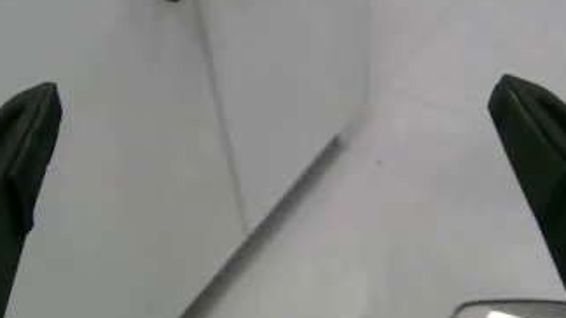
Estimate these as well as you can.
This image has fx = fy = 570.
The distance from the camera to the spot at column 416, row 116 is one hundred twenty-seven centimetres.
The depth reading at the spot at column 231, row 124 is seventy-eight centimetres.
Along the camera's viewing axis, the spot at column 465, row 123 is one hundred twenty-five centimetres out.
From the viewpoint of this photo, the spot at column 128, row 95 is sixty-one centimetres away.
